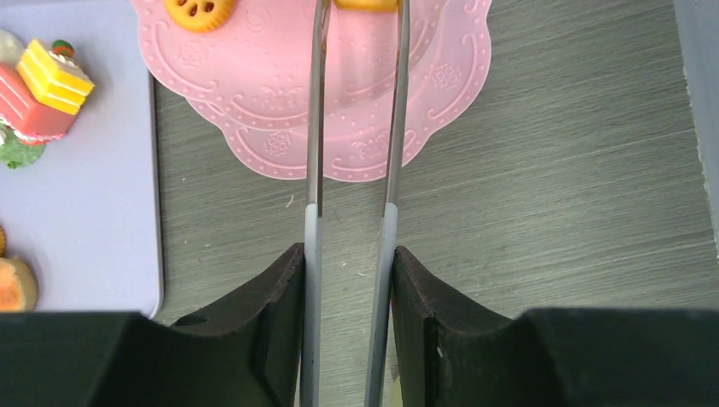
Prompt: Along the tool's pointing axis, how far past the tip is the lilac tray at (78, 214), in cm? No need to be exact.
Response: ~14 cm.

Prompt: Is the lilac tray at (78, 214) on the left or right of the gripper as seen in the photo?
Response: Left.

